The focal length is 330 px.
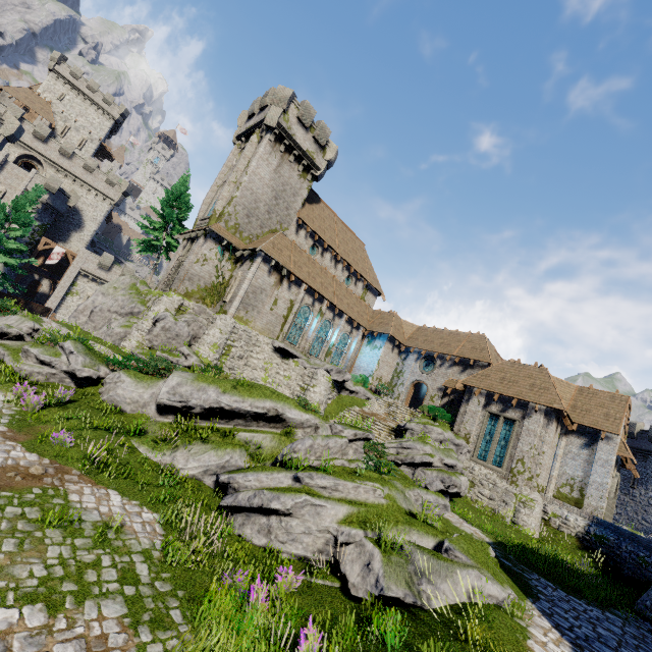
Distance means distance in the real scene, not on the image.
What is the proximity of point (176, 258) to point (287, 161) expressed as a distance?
43.3 ft

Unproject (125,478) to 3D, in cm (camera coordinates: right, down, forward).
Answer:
(-604, 459, 983)

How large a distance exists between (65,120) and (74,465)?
7008cm

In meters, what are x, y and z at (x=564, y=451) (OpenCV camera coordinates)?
(16.61, 8.75, 22.67)

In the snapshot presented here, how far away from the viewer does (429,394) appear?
30.7m

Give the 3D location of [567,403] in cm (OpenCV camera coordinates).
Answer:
(1778, 573, 2395)

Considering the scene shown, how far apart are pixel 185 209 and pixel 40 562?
33.7 meters

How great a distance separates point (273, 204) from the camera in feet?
95.8

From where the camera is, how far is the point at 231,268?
27312 millimetres

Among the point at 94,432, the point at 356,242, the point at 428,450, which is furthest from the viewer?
the point at 356,242

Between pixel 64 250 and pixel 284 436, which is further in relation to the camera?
pixel 64 250

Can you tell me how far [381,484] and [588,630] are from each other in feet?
18.9

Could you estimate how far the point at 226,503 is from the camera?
32.0 feet

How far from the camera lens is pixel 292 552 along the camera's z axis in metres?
8.75

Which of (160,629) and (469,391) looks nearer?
(160,629)

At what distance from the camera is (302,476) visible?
1019 centimetres

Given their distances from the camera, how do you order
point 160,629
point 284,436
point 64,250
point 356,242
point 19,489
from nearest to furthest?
point 160,629
point 19,489
point 284,436
point 356,242
point 64,250

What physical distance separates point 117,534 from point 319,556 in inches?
198

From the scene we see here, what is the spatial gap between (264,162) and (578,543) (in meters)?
34.2

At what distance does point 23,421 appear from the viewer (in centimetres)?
1065

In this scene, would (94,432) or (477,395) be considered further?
(477,395)

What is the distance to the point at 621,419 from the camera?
21.7 m

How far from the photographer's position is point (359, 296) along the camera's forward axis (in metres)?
36.7
